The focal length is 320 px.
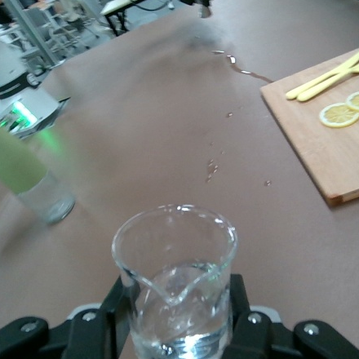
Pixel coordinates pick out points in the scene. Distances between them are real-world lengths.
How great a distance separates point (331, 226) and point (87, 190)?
46.1cm

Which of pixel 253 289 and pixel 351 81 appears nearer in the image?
pixel 253 289

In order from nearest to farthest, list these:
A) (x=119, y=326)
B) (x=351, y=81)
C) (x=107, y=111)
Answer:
(x=119, y=326) < (x=351, y=81) < (x=107, y=111)

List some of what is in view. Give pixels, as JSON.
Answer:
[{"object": "beaker", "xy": [177, 281]}]

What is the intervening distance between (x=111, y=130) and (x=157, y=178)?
291 mm

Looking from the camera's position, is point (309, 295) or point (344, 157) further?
point (344, 157)

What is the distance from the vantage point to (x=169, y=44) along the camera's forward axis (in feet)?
3.737

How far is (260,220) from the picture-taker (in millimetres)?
407

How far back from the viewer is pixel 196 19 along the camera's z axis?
1.240m

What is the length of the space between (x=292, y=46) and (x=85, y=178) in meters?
0.562

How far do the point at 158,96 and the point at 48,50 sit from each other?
1112 millimetres

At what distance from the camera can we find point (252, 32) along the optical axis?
0.897 meters

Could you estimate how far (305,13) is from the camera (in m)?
0.837

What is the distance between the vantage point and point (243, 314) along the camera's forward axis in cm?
11.8

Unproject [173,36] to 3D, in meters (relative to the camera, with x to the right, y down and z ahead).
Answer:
(-0.022, -0.537, 1.185)

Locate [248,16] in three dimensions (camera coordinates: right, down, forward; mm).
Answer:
(227, -539, 1013)

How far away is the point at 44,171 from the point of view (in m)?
0.579

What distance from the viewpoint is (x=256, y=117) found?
57.9cm
